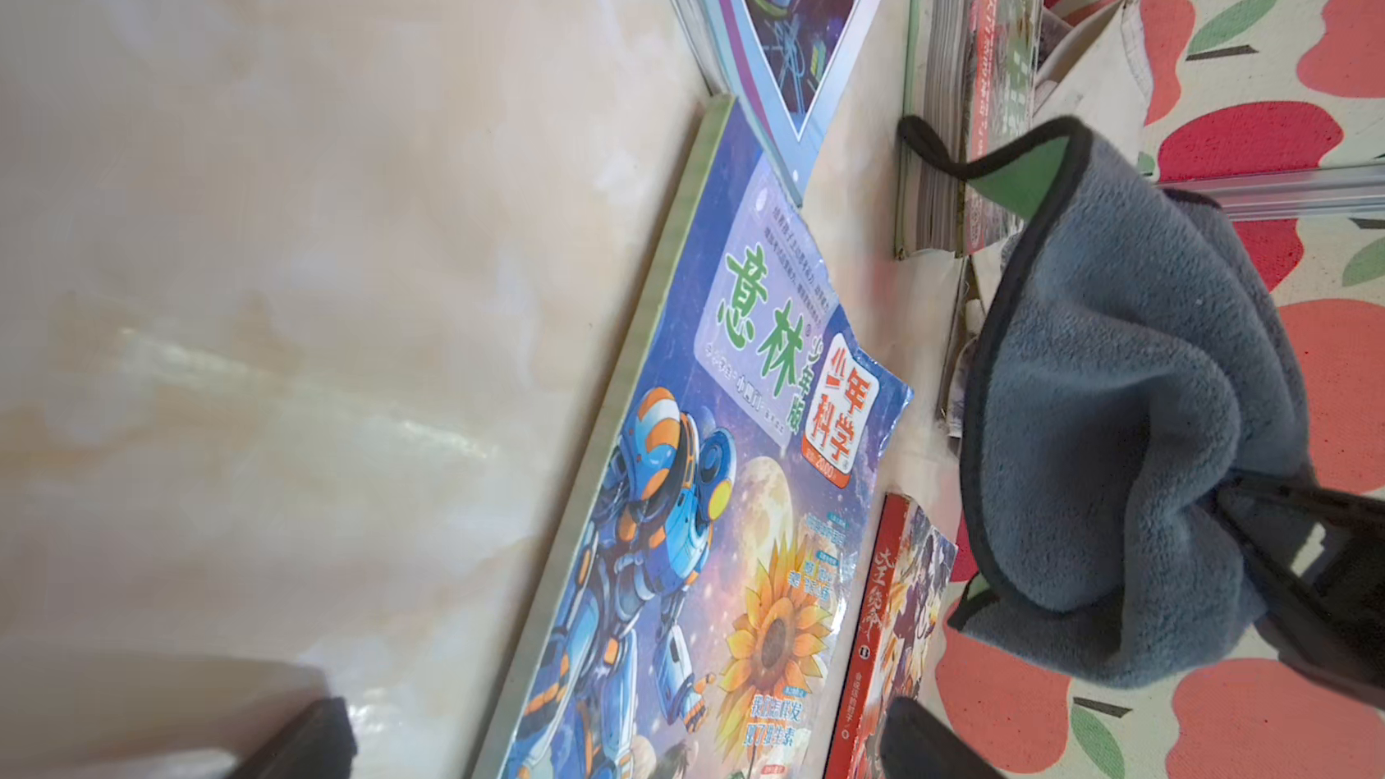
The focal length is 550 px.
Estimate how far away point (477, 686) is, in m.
0.122
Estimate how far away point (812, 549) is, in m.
0.242
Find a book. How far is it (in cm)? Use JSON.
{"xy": [913, 553], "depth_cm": 37.8}
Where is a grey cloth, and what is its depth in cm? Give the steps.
Location: (1137, 386)
Endpoints: (1090, 132), (1145, 682)
Apparent span = sqrt((1145 - 1090)**2 + (682 - 132)**2) = 553 px
Actual span ~ 19.6 cm
Distance from the camera = focal length * actual span / apparent span = 550 * 19.6 / 553 = 19.5 cm
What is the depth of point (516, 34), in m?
0.108
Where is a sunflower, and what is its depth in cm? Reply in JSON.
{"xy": [781, 629], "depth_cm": 22.6}
